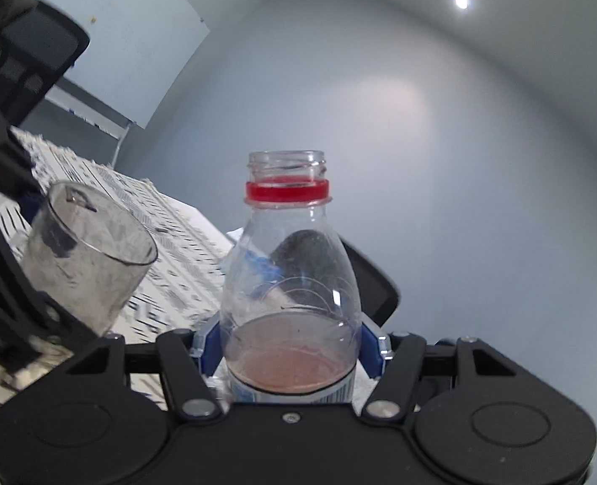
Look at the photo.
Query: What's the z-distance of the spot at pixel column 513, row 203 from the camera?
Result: about 1.59m
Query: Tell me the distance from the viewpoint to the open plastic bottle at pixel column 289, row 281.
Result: about 0.10m
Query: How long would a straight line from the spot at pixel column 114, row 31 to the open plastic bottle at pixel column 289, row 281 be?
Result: about 2.09m
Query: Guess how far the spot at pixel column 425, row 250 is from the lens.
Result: about 1.65m
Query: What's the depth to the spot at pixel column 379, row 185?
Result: about 1.77m
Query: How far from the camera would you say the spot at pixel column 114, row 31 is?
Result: about 1.33m
